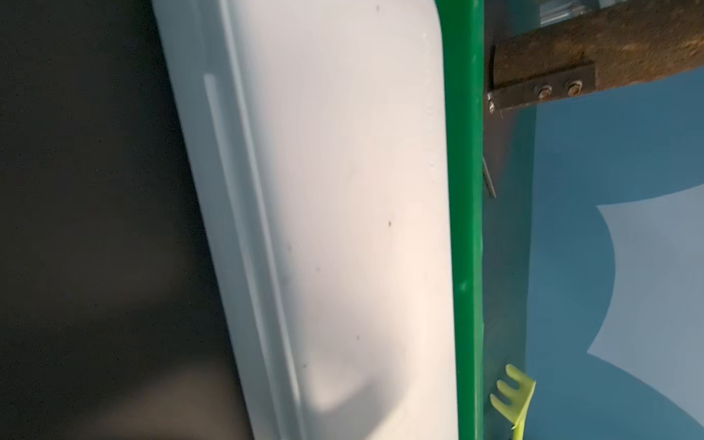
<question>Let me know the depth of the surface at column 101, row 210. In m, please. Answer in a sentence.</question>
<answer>Along the camera's viewing axis, the surface at column 101, row 210 is 0.071 m out.</answer>
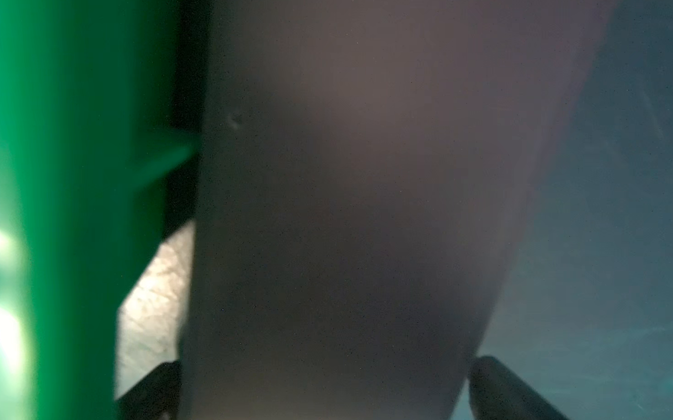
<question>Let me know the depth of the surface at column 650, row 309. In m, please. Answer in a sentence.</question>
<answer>Along the camera's viewing axis, the surface at column 650, row 309 is 0.110 m out.</answer>
